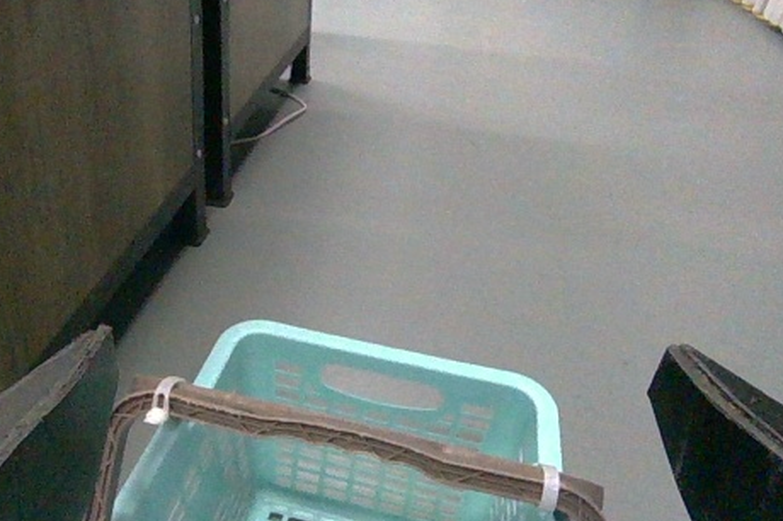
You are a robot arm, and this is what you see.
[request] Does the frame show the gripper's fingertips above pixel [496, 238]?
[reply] No.
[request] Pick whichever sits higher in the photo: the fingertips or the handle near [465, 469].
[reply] The fingertips are higher in the photo.
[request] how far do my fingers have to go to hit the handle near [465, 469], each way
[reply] It's 6.8 cm to the right, 23.6 cm down and 17.4 cm forward.
